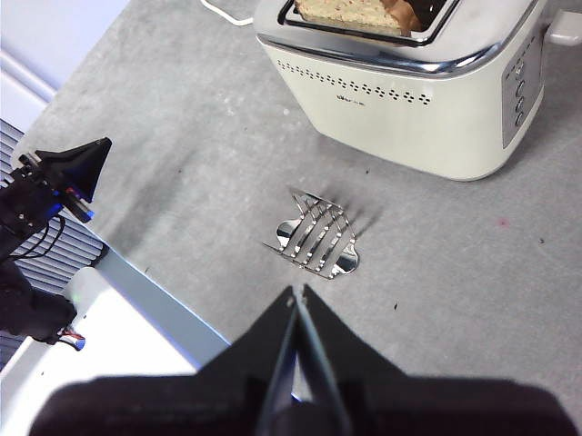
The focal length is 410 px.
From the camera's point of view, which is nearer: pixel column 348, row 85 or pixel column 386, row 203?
Pixel column 348, row 85
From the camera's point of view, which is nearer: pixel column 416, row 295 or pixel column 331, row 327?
Pixel column 331, row 327
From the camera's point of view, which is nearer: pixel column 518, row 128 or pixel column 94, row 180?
Pixel column 518, row 128
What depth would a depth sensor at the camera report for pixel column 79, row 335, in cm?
57.5 cm
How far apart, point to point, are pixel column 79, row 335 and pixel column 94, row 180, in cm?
22.0 cm
